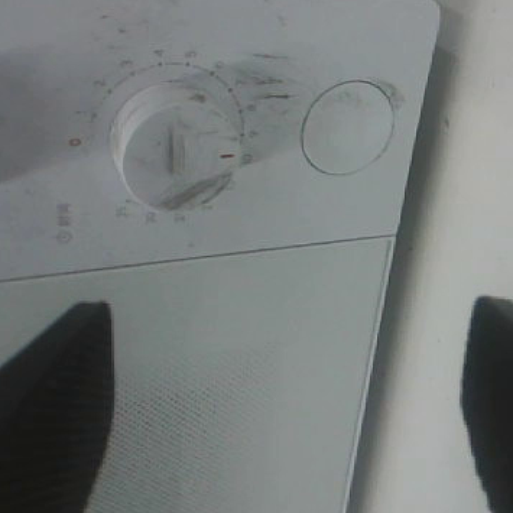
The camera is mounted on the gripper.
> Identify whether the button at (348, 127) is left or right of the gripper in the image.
Right.
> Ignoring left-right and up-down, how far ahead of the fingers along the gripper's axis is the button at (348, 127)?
13.4 cm.
